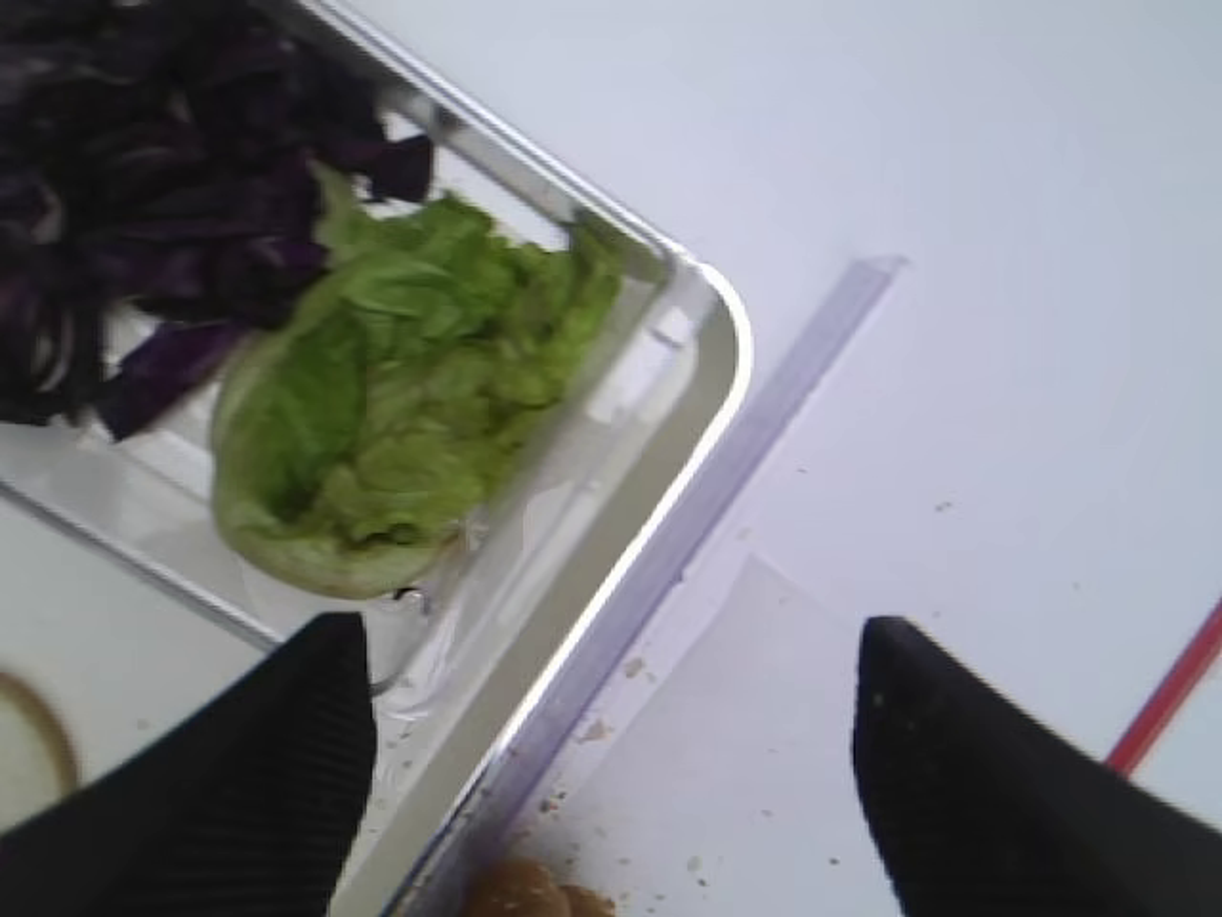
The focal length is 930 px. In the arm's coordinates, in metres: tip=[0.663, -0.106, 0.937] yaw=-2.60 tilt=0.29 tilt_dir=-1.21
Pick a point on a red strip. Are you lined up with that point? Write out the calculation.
Red strip: pixel (1165, 705)
Spot straight below the gripper: (581, 487)
Gap right in the image ≈ 0.194 m
Gap up in the image ≈ -0.075 m
Image right, in the arm's axes = (cos(yaw), sin(yaw)) = (cos(-2.60), sin(-2.60)) = (-0.857, -0.516)
Image up, in the arm's axes = (-sin(yaw), cos(yaw)) = (0.516, -0.857)
Move = gap right × image right + gap up × image up = 0.194 × (-0.857, -0.516) + (-0.075) × (0.516, -0.857) = (-0.205, -0.036) m
Goal = tip + move = (0.663, -0.106) + (-0.205, -0.036) = (0.458, -0.142) m
Length of the move = √((-0.205)² + (-0.036)²) = 0.208 m
Lined up (within 0.02 m)? 0.208 ≥ 0.02, so no
